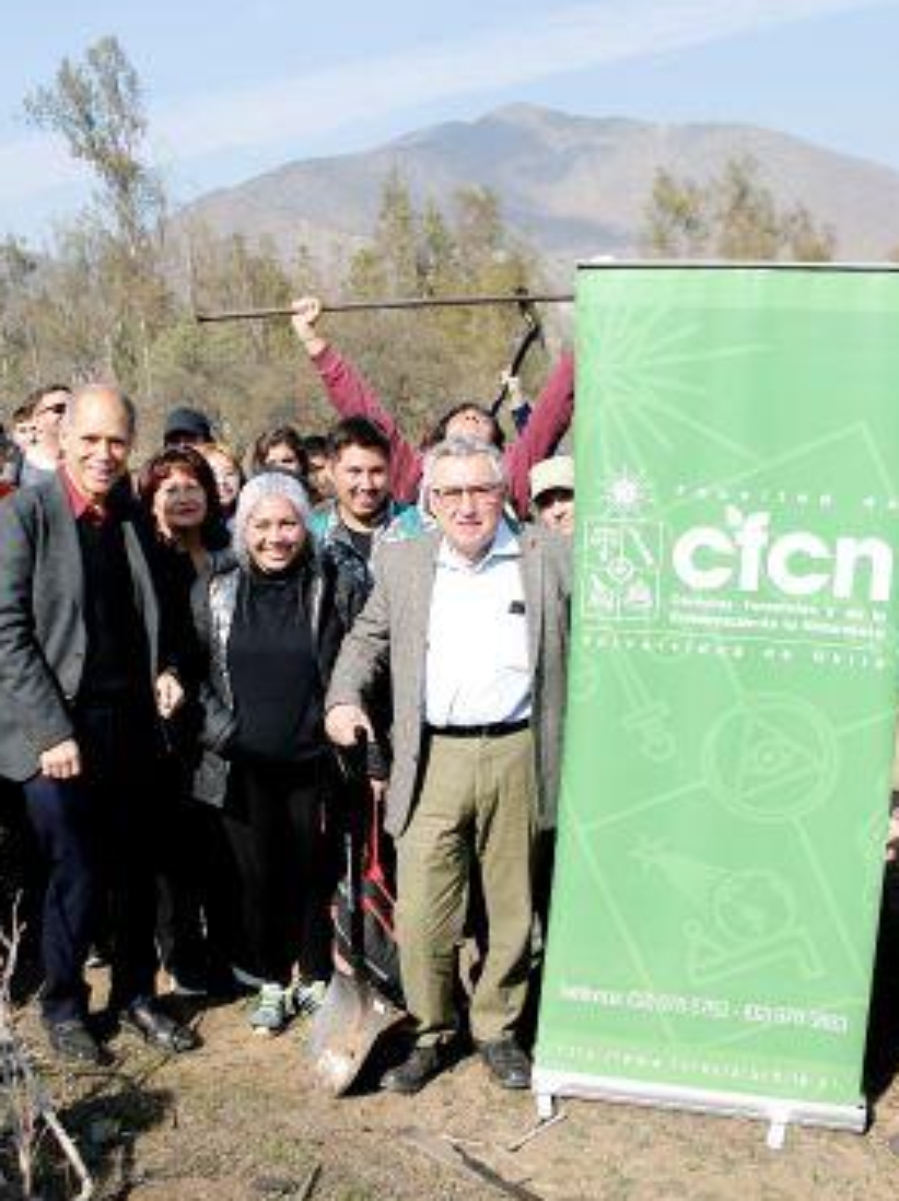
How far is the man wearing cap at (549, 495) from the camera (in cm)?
483.6
